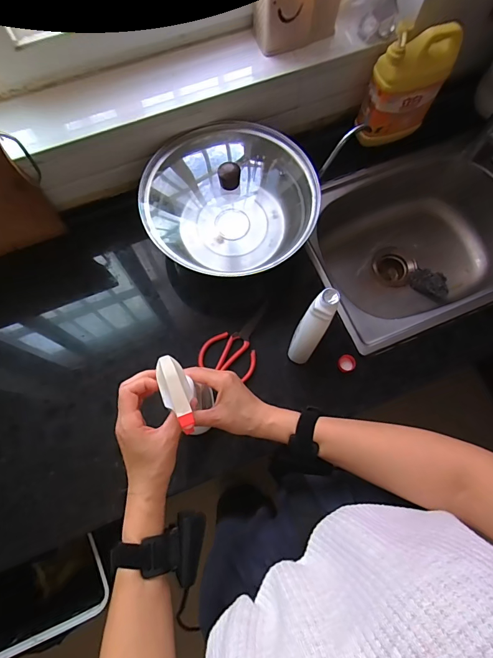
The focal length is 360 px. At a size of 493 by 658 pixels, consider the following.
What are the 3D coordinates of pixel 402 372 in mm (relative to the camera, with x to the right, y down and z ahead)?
(297, 84, 693)

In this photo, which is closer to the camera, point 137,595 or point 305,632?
point 305,632

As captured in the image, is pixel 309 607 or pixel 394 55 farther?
pixel 394 55

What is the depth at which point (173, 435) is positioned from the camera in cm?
40.2

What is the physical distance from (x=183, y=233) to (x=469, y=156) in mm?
668

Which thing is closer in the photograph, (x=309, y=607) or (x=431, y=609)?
(x=431, y=609)

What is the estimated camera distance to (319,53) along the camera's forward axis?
700 mm

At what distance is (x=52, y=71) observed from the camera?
2.073ft

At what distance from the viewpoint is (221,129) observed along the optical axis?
705 mm

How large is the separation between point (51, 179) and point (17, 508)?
0.588 meters

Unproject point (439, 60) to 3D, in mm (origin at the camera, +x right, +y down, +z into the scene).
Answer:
(349, -484, 657)

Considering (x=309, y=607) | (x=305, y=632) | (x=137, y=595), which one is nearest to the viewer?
(x=305, y=632)

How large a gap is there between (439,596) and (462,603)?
0.011 metres

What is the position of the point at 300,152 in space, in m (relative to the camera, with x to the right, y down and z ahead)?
(0.101, -0.327, 0.674)

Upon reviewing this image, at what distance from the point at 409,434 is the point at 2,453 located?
673 mm

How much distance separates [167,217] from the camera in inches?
33.18

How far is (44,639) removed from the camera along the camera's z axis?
64.1 centimetres

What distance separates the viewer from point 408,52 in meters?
0.640

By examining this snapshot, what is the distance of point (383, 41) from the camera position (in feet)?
2.210

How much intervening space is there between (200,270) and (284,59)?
0.439 meters

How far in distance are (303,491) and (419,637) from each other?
0.992 ft

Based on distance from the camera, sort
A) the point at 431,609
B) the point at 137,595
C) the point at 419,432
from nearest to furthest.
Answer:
the point at 431,609
the point at 137,595
the point at 419,432

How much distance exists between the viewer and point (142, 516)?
375 mm
